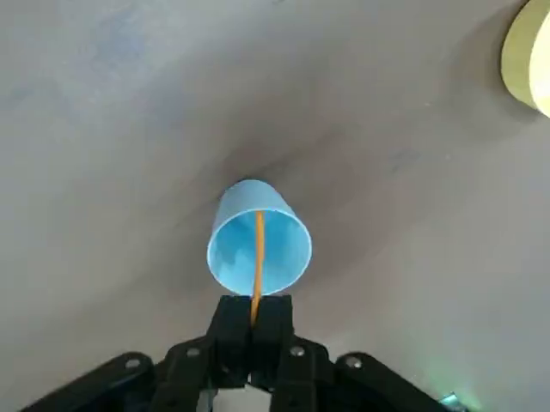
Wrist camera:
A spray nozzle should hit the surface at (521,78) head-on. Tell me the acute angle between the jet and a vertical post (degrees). 77
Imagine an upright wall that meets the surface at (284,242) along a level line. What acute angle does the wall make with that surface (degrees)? 8
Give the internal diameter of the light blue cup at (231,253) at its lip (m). 0.07
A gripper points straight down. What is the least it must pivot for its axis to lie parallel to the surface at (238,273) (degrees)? 6
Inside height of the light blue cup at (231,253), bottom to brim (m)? 0.08
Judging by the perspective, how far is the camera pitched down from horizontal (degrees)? 63
